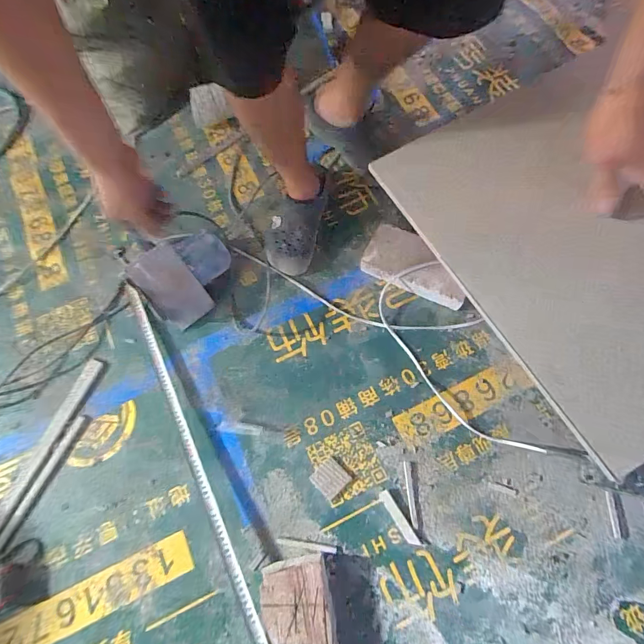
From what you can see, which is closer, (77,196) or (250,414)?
(250,414)

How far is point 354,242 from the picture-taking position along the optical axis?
82.3 centimetres

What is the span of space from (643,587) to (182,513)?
31.12 inches

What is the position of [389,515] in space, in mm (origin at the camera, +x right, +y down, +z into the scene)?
(119, 342, 635)

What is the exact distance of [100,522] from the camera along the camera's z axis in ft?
2.12

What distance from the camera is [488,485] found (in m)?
0.65

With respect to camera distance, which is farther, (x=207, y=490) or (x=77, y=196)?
(x=77, y=196)

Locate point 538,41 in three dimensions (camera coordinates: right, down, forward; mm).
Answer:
(591, -766, 982)

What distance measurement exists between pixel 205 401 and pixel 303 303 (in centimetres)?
28.0

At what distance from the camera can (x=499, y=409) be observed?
685 mm

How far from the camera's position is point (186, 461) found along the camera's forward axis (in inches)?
26.91

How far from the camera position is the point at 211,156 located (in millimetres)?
904

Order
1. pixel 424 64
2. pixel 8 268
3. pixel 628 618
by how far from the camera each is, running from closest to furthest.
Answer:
pixel 628 618, pixel 8 268, pixel 424 64

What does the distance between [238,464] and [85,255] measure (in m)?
0.60

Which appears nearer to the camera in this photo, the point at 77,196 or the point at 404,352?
the point at 404,352

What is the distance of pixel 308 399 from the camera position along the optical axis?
2.330 feet

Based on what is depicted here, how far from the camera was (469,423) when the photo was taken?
0.68 meters

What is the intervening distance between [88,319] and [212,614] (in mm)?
617

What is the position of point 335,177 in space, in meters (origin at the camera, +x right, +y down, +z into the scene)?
(0.031, -0.347, 0.864)

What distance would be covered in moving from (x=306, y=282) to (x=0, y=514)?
0.71 meters

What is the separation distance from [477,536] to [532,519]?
10.3 centimetres

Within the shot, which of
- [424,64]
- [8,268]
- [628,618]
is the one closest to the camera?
[628,618]

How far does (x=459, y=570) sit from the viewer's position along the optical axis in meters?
0.61
